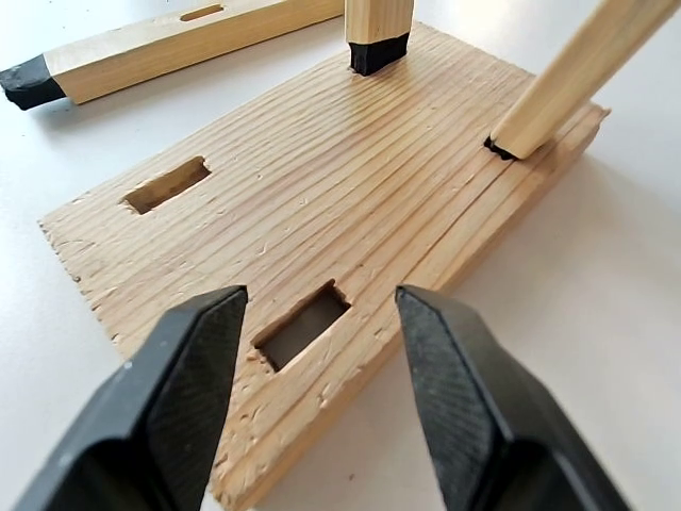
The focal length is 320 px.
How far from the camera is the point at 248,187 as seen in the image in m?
0.14

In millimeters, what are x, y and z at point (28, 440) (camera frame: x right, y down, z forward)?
(-105, 57, 108)

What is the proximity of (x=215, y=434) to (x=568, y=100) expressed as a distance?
159mm

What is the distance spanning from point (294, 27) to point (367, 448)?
0.876 ft

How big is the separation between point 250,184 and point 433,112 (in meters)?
0.10

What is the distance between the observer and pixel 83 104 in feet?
0.64

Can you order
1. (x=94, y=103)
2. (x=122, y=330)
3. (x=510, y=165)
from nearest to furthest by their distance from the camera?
(x=122, y=330) < (x=510, y=165) < (x=94, y=103)

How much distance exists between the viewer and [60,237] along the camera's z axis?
12.9cm

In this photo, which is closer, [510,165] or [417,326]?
[417,326]

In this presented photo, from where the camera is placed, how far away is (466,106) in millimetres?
170

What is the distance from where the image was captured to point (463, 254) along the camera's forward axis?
0.12 metres

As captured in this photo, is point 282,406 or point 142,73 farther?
point 142,73

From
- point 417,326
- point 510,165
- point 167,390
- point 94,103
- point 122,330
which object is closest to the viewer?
point 167,390

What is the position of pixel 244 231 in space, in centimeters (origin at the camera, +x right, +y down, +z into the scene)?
(-3.6, -1.7, 13.0)

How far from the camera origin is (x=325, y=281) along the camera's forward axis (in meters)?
0.12

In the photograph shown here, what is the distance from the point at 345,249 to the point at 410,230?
28 millimetres

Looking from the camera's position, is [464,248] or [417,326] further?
[464,248]

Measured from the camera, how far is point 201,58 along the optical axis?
0.21 metres

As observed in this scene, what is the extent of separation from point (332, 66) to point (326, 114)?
0.142ft

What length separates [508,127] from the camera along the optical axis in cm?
14.0

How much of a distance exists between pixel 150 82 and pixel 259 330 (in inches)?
7.56

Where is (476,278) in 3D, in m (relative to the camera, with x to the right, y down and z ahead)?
(0.060, 0.002, 0.137)

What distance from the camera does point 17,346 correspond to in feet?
0.41
